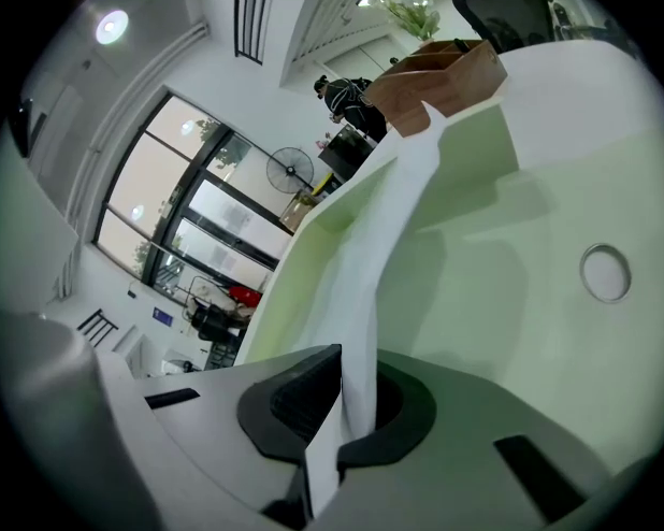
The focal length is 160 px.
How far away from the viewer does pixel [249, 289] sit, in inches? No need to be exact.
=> ~126 in
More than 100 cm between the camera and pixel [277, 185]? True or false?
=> True
